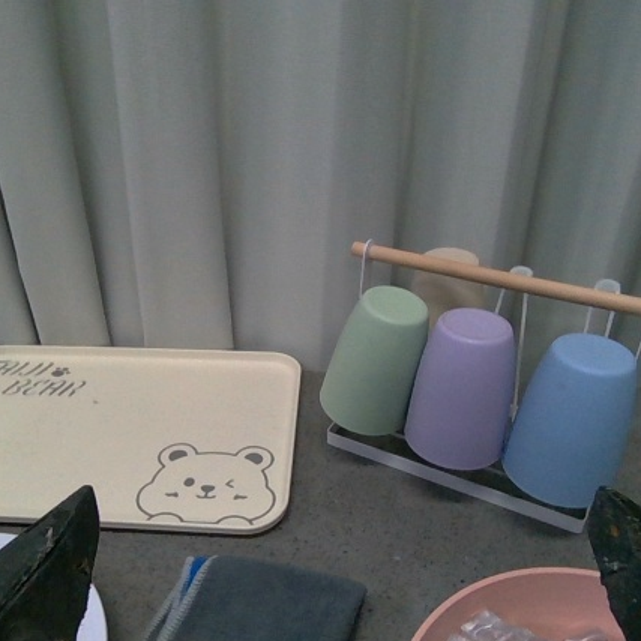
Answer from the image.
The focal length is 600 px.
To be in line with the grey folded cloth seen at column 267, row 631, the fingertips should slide 1.8 centimeters to the left.
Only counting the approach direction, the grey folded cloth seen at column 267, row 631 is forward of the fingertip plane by 16.4 centimeters.
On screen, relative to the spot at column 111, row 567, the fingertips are higher.
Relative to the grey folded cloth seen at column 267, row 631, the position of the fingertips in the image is higher.
